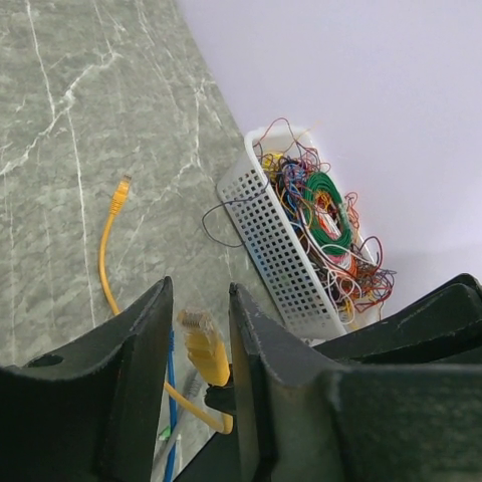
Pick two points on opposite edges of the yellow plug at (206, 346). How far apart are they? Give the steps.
True size ≈ 1.5 cm
Endpoints: (188, 352), (223, 342)
Size in pixels = √((223 - 188)² + (352 - 342)²) = 36 px
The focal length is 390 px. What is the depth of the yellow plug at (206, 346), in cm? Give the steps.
Depth = focal length × true size / size in pixels = 390 × 1.5 / 36 = 16.2 cm
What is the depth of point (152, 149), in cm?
55.0
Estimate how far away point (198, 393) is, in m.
0.445
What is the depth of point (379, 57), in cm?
63.8
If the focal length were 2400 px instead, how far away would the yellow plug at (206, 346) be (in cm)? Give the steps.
Depth = focal length × true size / size in pixels = 2400 × 1.5 / 36 = 100.0 cm
